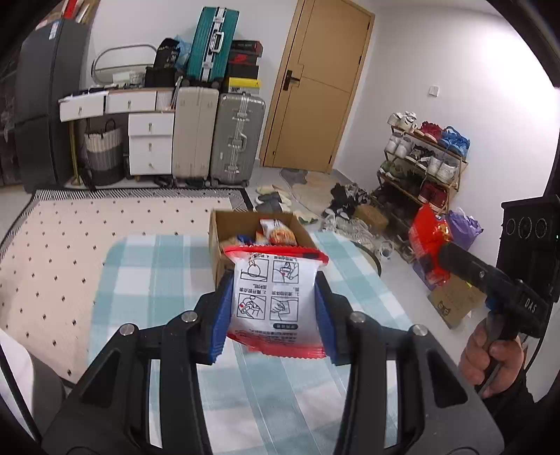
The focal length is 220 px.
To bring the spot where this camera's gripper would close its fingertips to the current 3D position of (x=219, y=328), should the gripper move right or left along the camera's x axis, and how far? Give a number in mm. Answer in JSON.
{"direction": "left", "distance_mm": 22}

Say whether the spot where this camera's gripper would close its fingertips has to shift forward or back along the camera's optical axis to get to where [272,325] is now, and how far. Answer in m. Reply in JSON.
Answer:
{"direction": "back", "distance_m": 0.025}

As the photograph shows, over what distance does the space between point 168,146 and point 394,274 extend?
2246mm

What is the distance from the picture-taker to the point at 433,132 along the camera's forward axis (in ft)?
4.70

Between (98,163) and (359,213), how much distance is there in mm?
2549

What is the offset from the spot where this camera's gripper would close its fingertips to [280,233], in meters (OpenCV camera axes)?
(0.016, -0.003, 0.433)

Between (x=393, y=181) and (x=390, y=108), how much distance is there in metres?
1.07

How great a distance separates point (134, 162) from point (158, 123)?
1.413 ft

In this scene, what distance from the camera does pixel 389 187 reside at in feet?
6.78

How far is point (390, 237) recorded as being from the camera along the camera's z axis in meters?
1.92

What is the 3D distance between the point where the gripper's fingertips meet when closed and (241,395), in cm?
33.4

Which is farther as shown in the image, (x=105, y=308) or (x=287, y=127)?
(x=287, y=127)

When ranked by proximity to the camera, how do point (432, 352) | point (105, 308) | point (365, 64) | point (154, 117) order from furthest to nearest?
point (365, 64) → point (154, 117) → point (105, 308) → point (432, 352)

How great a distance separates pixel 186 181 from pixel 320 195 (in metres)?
1.54

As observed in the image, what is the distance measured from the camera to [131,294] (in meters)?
0.40

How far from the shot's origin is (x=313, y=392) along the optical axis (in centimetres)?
32.1

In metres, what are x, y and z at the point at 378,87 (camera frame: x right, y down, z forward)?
(1.414, -1.801, 2.252)

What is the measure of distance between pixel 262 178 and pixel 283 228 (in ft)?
6.74

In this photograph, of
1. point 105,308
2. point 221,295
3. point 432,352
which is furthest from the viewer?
point 105,308

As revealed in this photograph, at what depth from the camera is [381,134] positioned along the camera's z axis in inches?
92.63

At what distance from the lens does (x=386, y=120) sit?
2.24m

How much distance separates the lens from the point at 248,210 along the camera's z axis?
1883 mm

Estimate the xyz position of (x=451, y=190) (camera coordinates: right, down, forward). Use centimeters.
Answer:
(156.1, -27.3, 141.2)

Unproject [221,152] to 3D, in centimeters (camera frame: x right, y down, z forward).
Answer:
(-45.3, -60.0, 177.1)

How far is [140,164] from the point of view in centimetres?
164.8

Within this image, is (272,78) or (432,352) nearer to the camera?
(432,352)

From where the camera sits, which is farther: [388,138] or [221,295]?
[388,138]
